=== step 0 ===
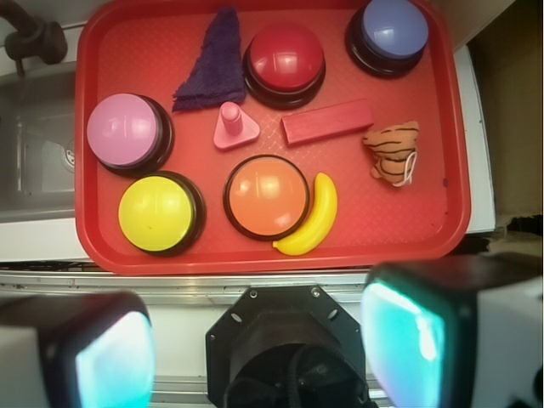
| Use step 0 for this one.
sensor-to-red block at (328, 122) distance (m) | 0.283 |
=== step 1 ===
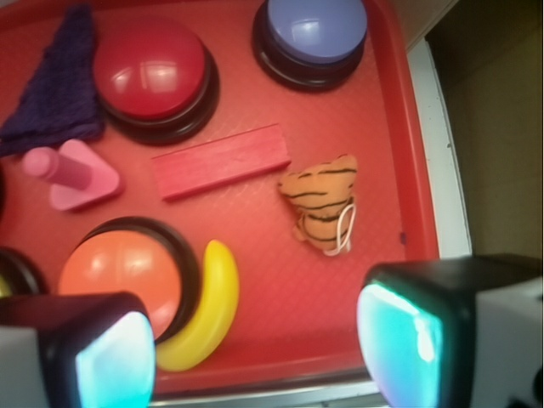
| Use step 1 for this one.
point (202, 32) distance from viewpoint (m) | 0.211 |
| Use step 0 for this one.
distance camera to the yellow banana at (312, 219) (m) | 0.274 |
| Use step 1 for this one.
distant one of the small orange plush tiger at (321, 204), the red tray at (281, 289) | red tray |
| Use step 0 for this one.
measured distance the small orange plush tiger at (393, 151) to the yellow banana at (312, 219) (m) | 0.101 |
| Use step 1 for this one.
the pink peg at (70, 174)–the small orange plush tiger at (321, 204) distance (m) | 0.151 |
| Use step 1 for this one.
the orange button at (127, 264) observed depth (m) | 0.158 |
